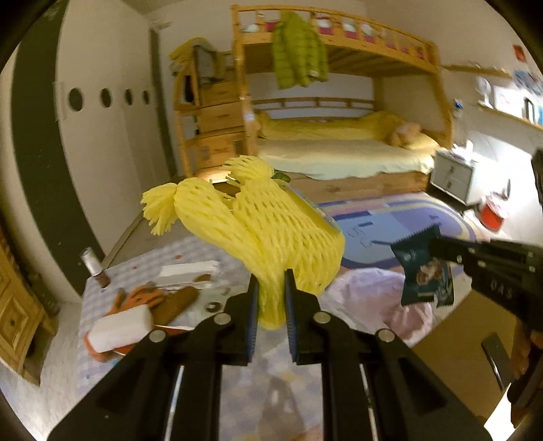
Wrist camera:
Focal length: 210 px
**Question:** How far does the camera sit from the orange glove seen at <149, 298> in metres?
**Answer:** Approx. 0.293 meters.

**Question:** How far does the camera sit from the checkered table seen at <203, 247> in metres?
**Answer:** Approx. 0.445 meters.

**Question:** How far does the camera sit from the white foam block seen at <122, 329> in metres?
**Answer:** Approx. 0.199 meters.

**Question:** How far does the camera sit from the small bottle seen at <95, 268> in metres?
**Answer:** Approx. 0.321 meters.

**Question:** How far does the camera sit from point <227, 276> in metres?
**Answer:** Approx. 0.362 meters.

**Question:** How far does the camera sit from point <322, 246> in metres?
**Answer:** Approx. 0.155 meters.

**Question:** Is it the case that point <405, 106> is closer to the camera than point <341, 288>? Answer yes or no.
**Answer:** No.

